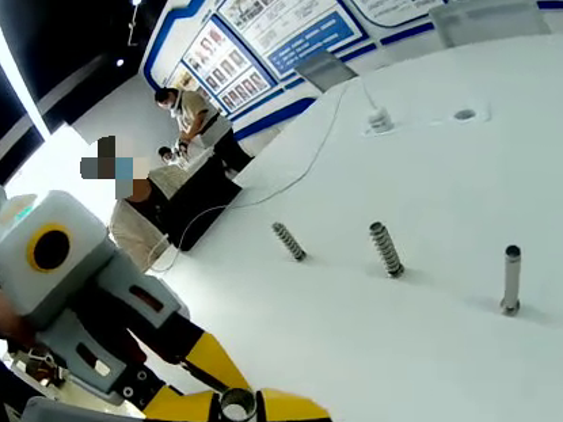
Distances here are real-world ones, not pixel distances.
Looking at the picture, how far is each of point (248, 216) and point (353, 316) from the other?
0.37 metres

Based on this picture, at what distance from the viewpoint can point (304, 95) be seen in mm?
2784

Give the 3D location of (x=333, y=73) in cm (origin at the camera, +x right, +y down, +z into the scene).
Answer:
(41.1, -103.5, 195.4)

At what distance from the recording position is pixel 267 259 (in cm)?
40.5

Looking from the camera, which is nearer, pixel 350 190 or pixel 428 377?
pixel 428 377

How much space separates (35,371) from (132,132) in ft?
12.98

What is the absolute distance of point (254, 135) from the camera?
371.0cm

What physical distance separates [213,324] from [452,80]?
689mm

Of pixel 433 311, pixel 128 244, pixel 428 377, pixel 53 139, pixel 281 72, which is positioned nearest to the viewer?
pixel 428 377

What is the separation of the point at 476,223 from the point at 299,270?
21.4 centimetres

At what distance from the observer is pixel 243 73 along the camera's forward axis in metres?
3.01

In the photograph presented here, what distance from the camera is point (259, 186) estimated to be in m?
0.68

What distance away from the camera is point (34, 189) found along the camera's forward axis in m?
3.14

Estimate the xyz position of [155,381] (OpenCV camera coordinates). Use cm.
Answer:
(-6.3, 8.6, 11.5)

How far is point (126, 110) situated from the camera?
162.36 inches

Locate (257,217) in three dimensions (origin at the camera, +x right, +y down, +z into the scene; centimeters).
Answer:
(-4.7, 1.3, 55.0)

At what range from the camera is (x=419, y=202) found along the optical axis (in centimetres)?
30.7

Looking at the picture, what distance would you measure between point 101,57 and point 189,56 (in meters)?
1.39

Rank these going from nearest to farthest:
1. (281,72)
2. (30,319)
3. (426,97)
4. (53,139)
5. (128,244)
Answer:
(30,319) → (426,97) → (128,244) → (281,72) → (53,139)

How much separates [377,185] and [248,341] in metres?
0.27

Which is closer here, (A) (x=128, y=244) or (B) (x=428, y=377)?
(B) (x=428, y=377)

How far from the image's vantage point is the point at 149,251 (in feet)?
2.98

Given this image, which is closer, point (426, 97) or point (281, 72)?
point (426, 97)
